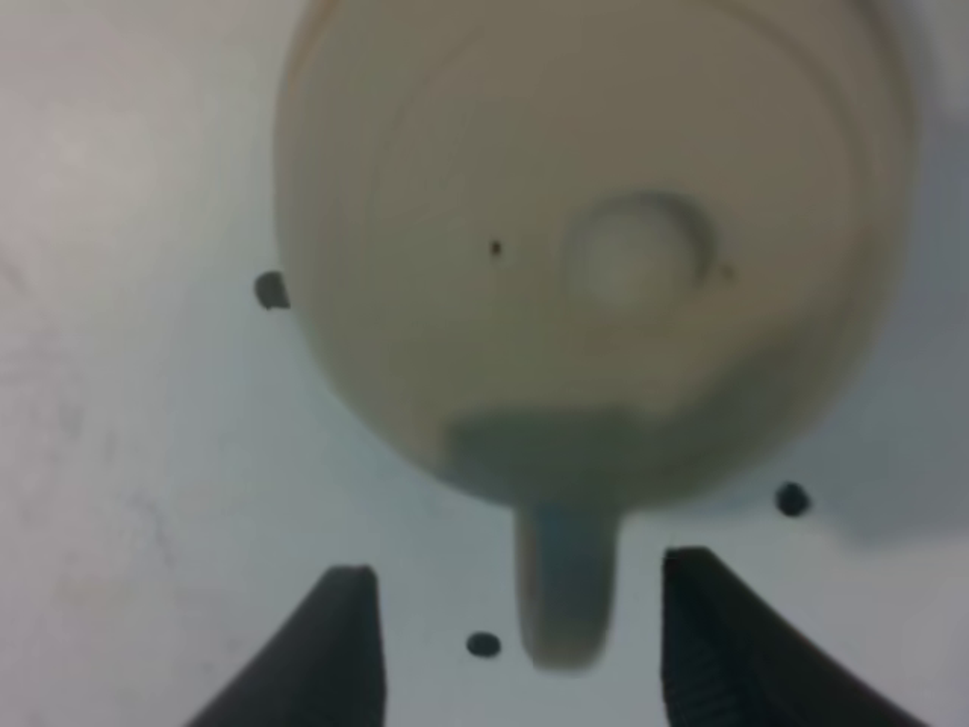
Question: How should I move — left/right, up/down — so the gripper aims at the teapot at x=589, y=229, in inches?
Answer: 0.7 inches right, 1.3 inches up.

Question: How much does the wrist need to advance for the fingertips to be even with the teapot at x=589, y=229, in inches?
Answer: 2.5 inches.

